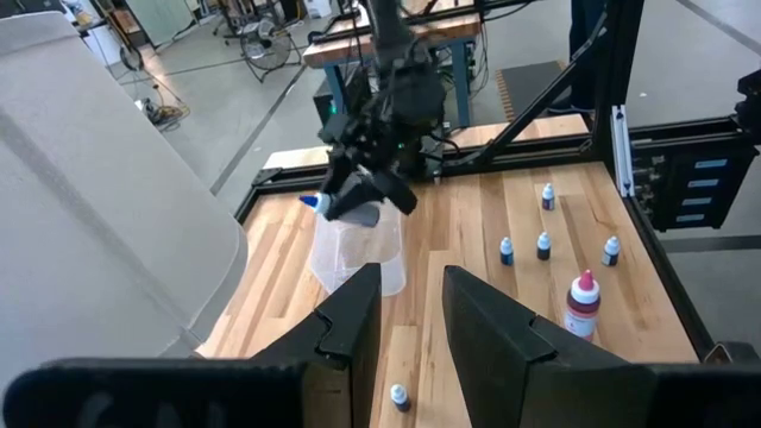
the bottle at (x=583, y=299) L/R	Right.
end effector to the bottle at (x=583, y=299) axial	278 mm.
